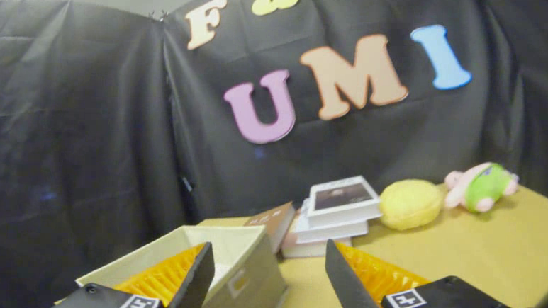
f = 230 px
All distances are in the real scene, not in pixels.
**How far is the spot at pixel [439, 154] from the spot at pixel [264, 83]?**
In the real scene, the spot at pixel [439, 154] and the spot at pixel [264, 83] are separated by 32 inches, point to point.

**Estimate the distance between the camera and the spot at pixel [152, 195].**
Looking through the camera, the spot at pixel [152, 195] is about 36 inches away.

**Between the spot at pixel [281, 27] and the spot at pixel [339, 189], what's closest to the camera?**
Of the spot at pixel [339, 189] and the spot at pixel [281, 27], the one nearer the lens is the spot at pixel [339, 189].

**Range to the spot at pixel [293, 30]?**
By my estimate, the spot at pixel [293, 30] is 36 inches from the camera.

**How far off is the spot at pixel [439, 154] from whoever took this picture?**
From the viewpoint of this photo, the spot at pixel [439, 154] is 29 inches away.

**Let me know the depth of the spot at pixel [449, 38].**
The depth at the spot at pixel [449, 38] is 25 inches.

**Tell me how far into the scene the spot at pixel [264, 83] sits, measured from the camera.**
Seen from the camera, the spot at pixel [264, 83] lies at a depth of 39 inches.

